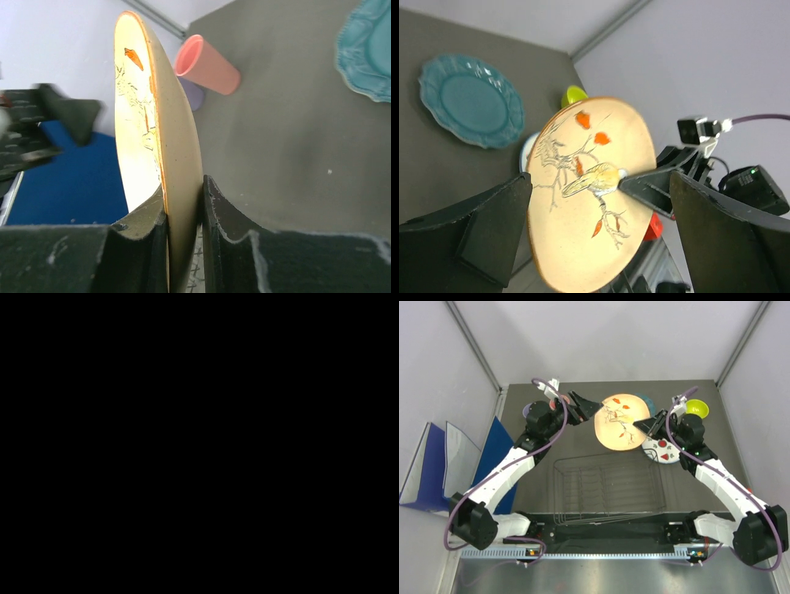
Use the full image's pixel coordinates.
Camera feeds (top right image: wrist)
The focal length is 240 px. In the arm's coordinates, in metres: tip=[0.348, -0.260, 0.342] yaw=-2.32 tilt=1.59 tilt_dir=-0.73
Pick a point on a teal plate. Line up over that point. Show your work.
Teal plate: pixel (469, 101)
Going straight down, the gripper lands at: (420, 268)
Gap right in the picture ≈ -0.053 m (as if seen from straight overhead; perspective puts the point's pixel right of the landing spot)
Gap up in the picture ≈ 0.288 m
Picture right, in the arm's axes = (cos(yaw), sin(yaw)) = (cos(-2.32), sin(-2.32)) = (-0.681, -0.732)
Picture up, in the arm's axes = (-sin(yaw), cos(yaw)) = (0.732, -0.681)
Move = gap right × picture right + gap up × picture up = -0.053 × (-0.681, -0.732) + 0.288 × (0.732, -0.681) = (0.247, -0.157) m
Target = tip + move = (0.348, -0.260) + (0.247, -0.157) = (0.595, -0.417) m
Distance to move = √(0.247² + (-0.157)²) = 0.293 m
Lined up before moving (within 0.02 m)? 0.293 ≥ 0.02, so no
